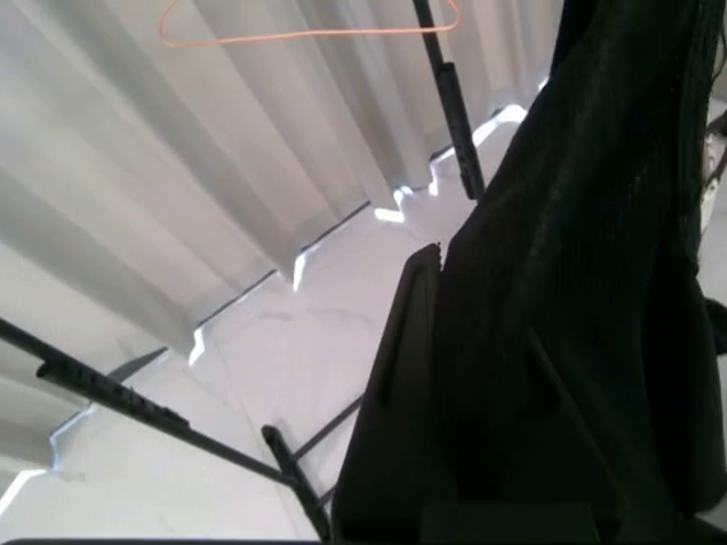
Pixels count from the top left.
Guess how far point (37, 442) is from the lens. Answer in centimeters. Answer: 153.7 centimeters
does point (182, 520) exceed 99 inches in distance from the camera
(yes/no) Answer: no
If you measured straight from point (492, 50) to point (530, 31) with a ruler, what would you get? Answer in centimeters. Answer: 13.6 centimeters
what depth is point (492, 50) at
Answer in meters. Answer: 1.550 meters
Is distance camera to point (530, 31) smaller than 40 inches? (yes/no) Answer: no
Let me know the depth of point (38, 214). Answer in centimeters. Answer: 120.5 centimeters
